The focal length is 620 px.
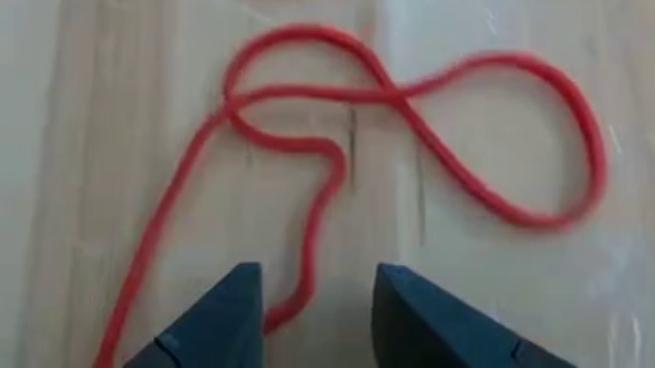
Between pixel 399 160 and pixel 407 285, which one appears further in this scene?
pixel 399 160

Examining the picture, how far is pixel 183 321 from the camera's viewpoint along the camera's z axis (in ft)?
0.261

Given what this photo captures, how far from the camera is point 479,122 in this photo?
0.120 metres

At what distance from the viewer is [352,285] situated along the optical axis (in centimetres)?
11.1

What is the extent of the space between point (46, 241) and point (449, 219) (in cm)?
7.6

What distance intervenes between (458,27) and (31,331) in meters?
0.101

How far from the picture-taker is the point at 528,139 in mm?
119

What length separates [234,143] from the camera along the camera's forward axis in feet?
0.395

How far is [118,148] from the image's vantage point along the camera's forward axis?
4.75 inches

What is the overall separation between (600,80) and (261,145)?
66 mm

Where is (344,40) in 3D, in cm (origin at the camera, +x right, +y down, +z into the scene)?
(0.3, -2.9, 12.6)

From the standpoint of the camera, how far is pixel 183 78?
12.5cm

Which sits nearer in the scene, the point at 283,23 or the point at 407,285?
the point at 407,285

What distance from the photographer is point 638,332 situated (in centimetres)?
10.7

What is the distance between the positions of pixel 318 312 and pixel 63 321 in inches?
1.84

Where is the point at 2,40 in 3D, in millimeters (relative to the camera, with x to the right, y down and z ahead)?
(-71, -32, 130)
